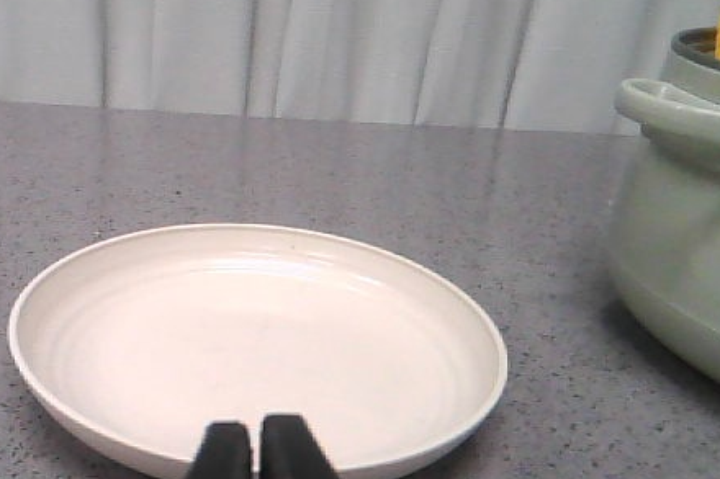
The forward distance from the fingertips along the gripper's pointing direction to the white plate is 8.3 inches.
